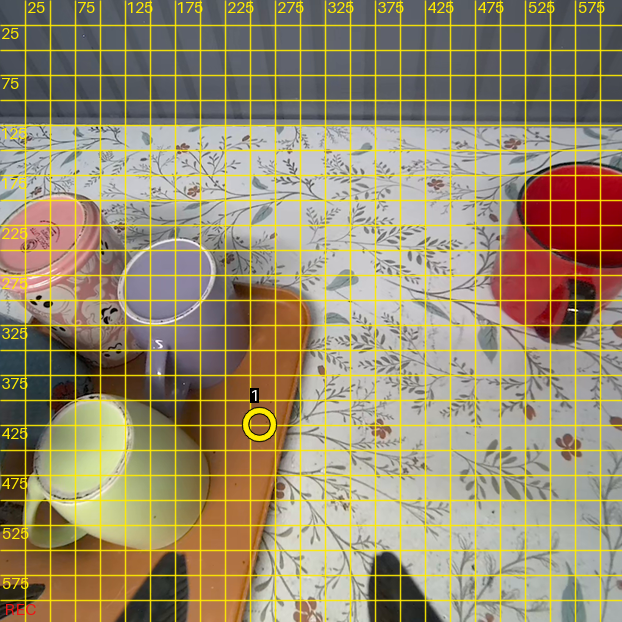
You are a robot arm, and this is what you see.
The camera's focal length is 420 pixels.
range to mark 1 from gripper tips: 24 cm
